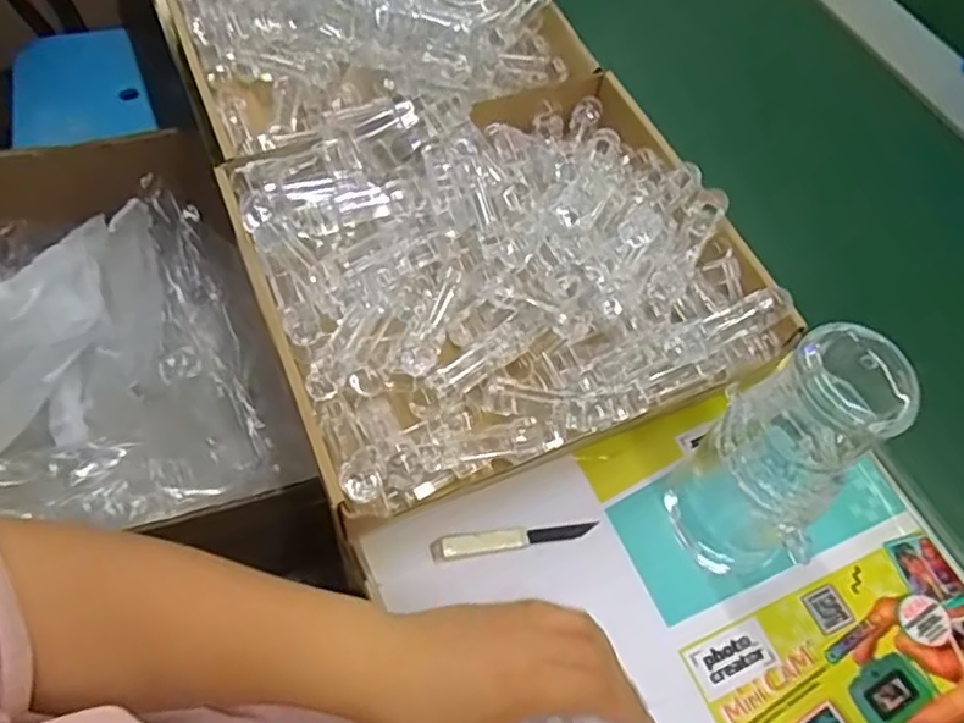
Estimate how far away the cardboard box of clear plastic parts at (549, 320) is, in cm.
49.8
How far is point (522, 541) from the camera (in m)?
0.436
